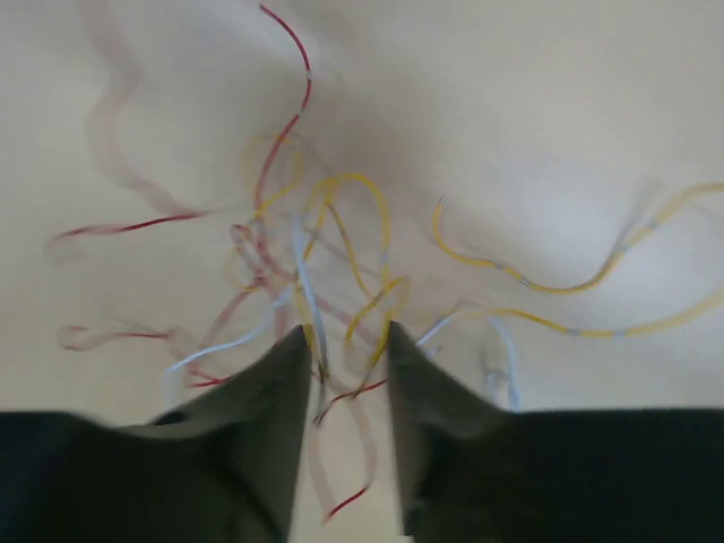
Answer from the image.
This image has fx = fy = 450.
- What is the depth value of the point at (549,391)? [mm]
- 196 mm
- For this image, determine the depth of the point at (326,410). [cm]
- 21.9 cm
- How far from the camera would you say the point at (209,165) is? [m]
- 0.210 m
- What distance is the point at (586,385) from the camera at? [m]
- 0.192 m
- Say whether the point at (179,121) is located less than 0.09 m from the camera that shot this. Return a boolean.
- false
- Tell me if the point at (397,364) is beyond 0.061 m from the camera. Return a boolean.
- true
